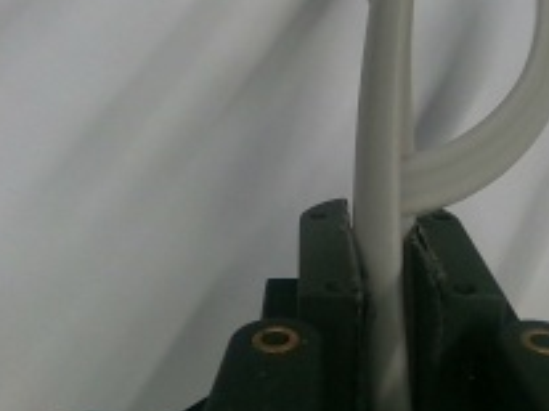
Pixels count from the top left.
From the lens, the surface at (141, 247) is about 0.17 m away.
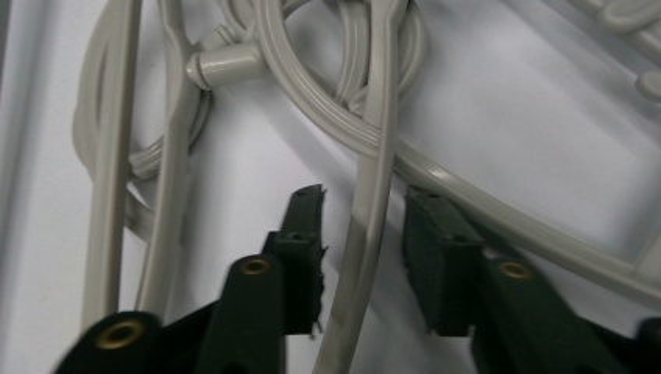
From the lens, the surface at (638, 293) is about 0.09 m away.
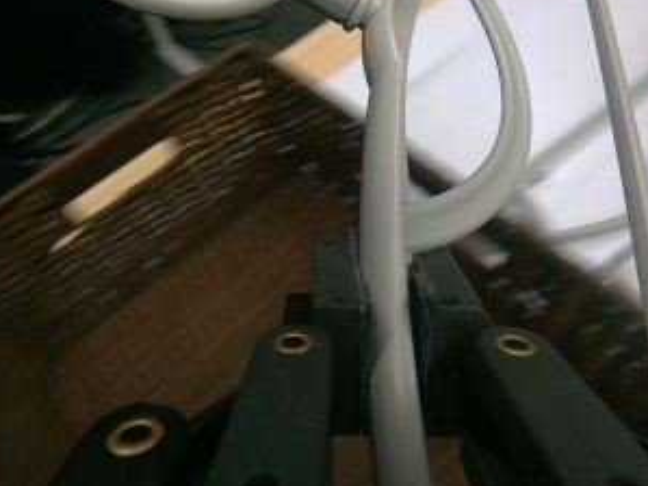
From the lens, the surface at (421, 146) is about 0.42 m away.
